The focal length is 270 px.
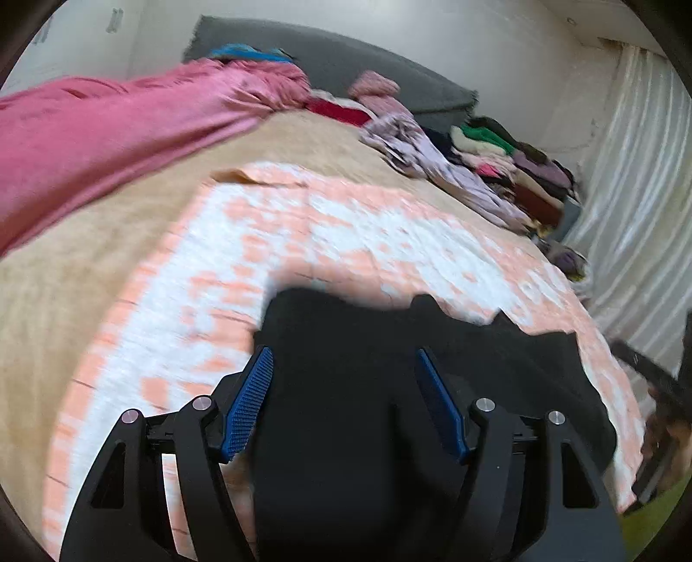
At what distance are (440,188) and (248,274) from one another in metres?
0.73

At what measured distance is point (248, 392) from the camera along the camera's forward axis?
0.09 metres

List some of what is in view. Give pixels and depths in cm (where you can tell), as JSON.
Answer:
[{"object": "curtain", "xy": [640, 173]}, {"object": "small black garment", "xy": [475, 359], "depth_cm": 21.4}]

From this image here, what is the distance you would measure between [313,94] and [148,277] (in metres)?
1.55

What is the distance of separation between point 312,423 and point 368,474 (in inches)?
1.65

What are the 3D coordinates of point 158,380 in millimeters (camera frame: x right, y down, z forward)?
(-116, 60, 129)

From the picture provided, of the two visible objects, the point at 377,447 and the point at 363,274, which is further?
the point at 363,274

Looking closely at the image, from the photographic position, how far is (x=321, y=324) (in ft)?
0.63

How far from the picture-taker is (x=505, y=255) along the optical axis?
20.78 inches

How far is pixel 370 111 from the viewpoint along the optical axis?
50.94 inches

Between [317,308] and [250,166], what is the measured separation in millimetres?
303

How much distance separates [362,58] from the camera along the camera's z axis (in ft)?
4.33

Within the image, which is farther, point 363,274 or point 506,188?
point 506,188

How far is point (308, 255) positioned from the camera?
275 mm

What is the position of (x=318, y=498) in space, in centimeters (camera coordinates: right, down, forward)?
(-1.2, 10.1, 9.5)

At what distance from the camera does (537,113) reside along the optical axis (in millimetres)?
1537

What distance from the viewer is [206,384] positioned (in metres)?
0.14

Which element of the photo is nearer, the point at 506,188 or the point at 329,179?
the point at 329,179
